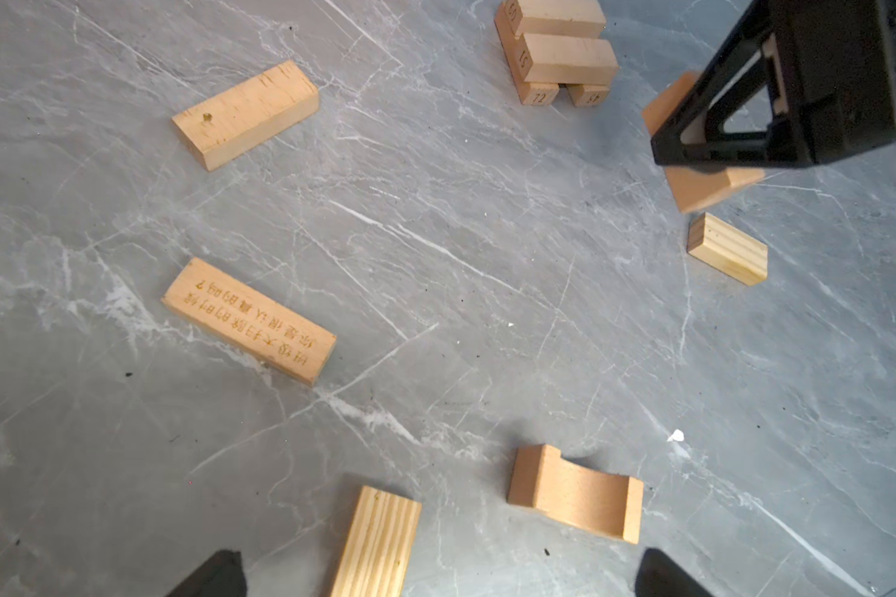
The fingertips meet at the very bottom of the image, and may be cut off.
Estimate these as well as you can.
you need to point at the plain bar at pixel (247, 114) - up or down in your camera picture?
Up
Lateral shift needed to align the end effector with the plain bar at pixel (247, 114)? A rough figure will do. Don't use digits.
Left by ten centimetres
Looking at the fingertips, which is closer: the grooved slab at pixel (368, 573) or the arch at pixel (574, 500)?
The grooved slab
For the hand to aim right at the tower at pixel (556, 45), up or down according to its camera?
Up
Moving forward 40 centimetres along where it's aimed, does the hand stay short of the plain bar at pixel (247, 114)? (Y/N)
N
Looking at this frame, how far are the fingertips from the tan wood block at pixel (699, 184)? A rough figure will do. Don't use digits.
Twenty-two centimetres
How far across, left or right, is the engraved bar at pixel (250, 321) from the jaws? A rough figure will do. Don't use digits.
Left by nine centimetres
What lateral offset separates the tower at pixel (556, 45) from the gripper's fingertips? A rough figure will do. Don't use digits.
Right by eight centimetres
